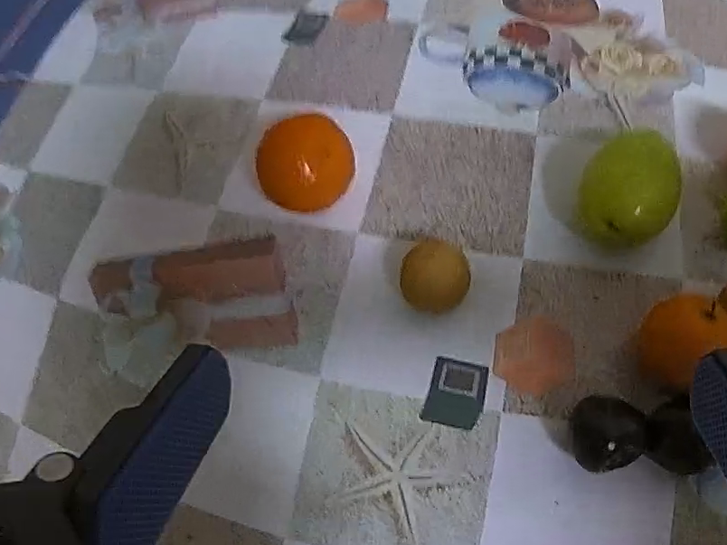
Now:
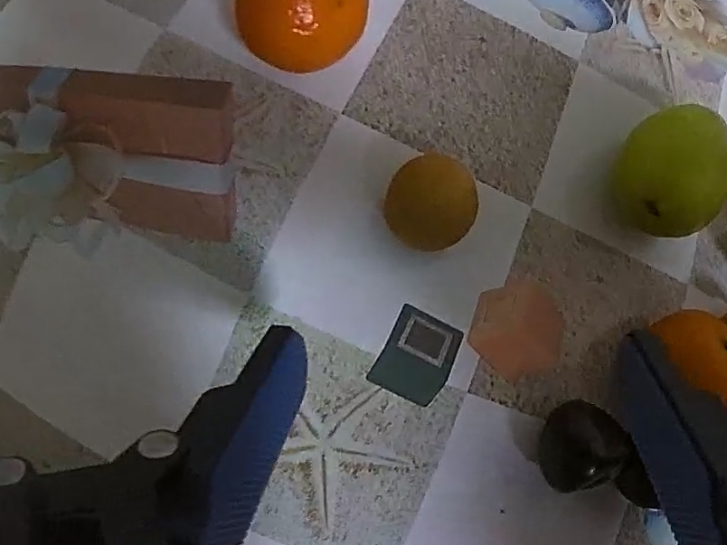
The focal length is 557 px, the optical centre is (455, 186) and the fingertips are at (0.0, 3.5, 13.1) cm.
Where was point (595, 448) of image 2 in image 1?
[607, 429]
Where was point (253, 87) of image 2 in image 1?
[290, 232]
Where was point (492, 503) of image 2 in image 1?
[546, 498]
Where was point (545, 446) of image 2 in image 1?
[575, 440]
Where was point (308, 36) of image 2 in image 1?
[312, 185]
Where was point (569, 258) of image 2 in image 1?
[565, 290]
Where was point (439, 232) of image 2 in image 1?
[445, 296]
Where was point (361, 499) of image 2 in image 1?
[435, 514]
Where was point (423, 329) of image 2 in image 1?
[456, 372]
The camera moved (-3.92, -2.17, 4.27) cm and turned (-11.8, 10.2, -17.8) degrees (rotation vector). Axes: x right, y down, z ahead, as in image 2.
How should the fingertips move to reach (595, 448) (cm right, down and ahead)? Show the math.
In image 1: (607, 429)
Lens distortion: significant, but it mostly cancels in the depth
With the camera's turn undone = (607, 429) rotated by (11.8, -10.2, 17.8) degrees = (442, 316)
Parallax in x = 442 - 595 = -153 px
Pixels from centre = 442 - 455 = -13 px
Depth = (focal length · move right - pixels from centre · move ahead) / parallax = (557 · (-3.92) - (-13) · 4.27) / (-153) = (-2183.44 - (-55.51)) / (-153) = -2127.93 / (-153) = 13.9 cm
Right of the camera ≈ 3.9 cm
Down from the camera ≈ 7.3 cm
From the fingertips = (right, down, depth) - fingertips = (3.9, 7.3, 13.9) - (0.0, 3.5, 13.1) = (3.9, 3.8, 0.8) cm
If I closed now, would that point be between the fingertips? no
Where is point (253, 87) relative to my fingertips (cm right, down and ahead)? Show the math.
In image 1: (290, 232)
Lens distortion: small
With the camera's turn undone = (290, 232) rotated by (11.8, -10.2, 17.8) degrees = (185, 44)
Parallax in x = 185 - 253 = -68 px
Pixels from centre = 185 - 455 = -270 px
Depth = (focal length · move right - pixels from centre · move ahead) / parallax = (557 · (-3.92) - (-270) · 4.27) / (-68) = (-2183.44 - (-1152.9)) / (-68) = -1030.54 / (-68) = 15.2 cm
Right of the camera ≈ -5.8 cm
Down from the camera ≈ -2.9 cm
From the fingertips = (right, down, depth) - fingertips = (-5.8, -2.9, 15.2) - (0.0, 3.5, 13.1) = (-5.8, -6.4, 2.1) cm
If I closed now, would that point be between the fingertips? no
